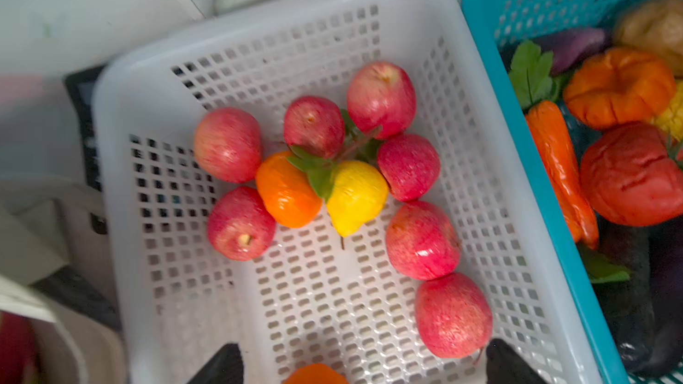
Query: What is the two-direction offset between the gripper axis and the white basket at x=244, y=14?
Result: Left: 8.0 centimetres and up: 8.6 centimetres
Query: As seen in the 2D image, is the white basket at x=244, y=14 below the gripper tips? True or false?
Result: False
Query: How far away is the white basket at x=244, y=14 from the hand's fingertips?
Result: 22.5 centimetres
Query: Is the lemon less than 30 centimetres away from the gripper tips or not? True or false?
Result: True
